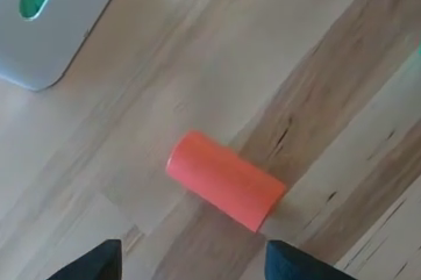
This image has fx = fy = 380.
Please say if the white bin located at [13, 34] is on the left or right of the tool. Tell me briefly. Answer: Left, no doubt.
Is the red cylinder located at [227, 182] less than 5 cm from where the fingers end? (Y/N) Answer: N
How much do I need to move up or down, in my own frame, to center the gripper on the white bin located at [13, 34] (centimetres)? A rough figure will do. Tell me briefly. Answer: 7 cm up in the wrist view.
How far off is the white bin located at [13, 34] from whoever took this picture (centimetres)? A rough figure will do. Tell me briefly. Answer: About 21 cm.
